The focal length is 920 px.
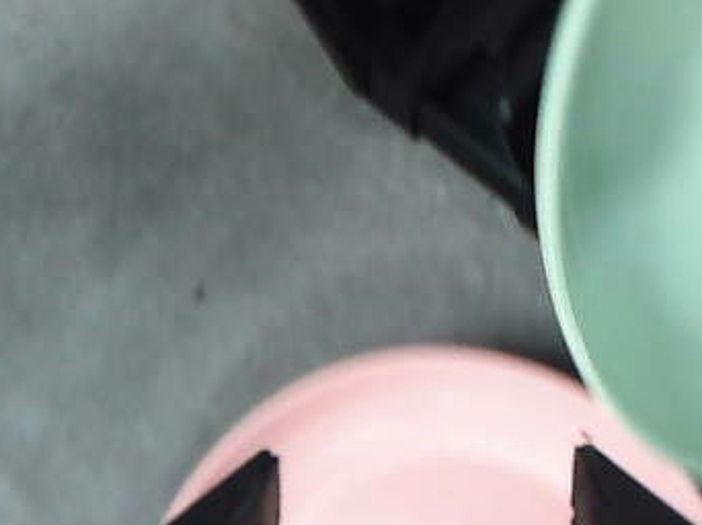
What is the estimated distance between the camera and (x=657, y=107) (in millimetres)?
231

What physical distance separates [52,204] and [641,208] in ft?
0.858

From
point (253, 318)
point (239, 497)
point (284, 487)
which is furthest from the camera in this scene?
point (253, 318)

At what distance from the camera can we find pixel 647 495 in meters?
0.102

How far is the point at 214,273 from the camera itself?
1.226 ft

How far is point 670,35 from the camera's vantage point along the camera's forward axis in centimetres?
22.4

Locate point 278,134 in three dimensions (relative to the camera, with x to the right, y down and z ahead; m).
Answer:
(-0.030, -0.053, 0.382)

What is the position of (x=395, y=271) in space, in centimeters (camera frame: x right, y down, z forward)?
(1.7, 0.4, 35.3)

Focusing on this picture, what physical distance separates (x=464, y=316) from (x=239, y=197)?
106 millimetres

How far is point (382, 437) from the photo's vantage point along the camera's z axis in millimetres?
328

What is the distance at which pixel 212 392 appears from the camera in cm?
36.0

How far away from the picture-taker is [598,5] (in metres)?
0.194

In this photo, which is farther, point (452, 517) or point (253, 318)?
point (253, 318)

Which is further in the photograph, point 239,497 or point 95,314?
point 95,314

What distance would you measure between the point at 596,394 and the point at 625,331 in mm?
23

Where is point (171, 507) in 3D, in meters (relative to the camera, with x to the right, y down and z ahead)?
(-0.066, 0.091, 0.350)

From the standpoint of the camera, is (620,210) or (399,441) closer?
(620,210)

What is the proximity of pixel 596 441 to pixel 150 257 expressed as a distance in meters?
0.192

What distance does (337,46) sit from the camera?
33.4 cm

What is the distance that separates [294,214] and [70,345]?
105 mm

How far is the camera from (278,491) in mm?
124

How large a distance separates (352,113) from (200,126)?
2.61 inches

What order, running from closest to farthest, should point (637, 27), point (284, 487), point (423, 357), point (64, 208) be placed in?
point (637, 27)
point (423, 357)
point (284, 487)
point (64, 208)
